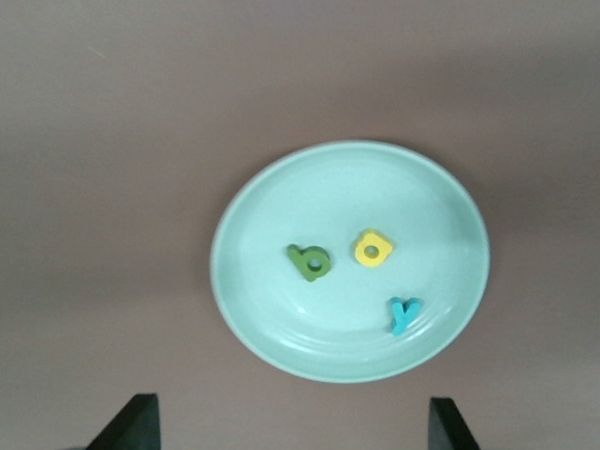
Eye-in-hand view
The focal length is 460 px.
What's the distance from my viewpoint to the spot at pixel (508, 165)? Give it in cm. 31.9 centimeters
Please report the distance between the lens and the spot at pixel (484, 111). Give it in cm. 30.5 centimeters
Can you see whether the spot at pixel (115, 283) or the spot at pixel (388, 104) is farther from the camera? the spot at pixel (115, 283)
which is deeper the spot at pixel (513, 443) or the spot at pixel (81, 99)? the spot at pixel (513, 443)
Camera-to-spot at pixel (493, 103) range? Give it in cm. 30.2 centimeters
